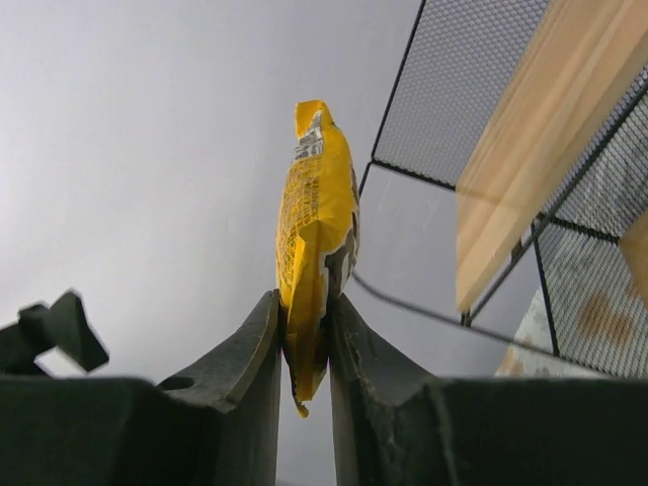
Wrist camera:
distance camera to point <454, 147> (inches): 14.9
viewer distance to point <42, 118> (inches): 23.7
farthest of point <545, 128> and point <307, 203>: point <545, 128>
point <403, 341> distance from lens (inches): 25.2
